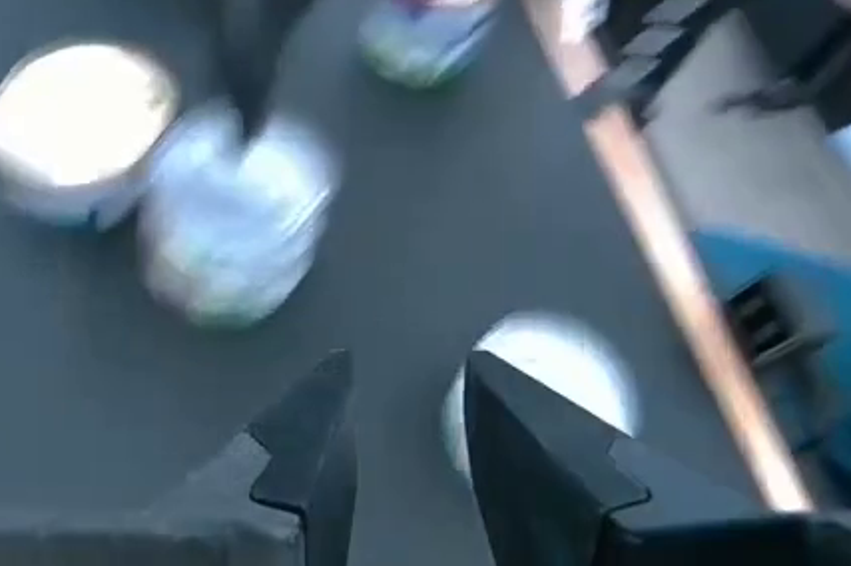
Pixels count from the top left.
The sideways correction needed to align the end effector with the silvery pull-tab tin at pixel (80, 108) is 15.1 cm left.
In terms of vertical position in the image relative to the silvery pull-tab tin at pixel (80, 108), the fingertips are further down.
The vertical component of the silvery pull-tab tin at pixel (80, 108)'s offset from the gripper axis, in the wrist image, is 2.4 cm up.
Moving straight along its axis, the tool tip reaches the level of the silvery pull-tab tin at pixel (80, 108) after 24.7 cm.
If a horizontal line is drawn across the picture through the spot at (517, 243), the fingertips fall below it.
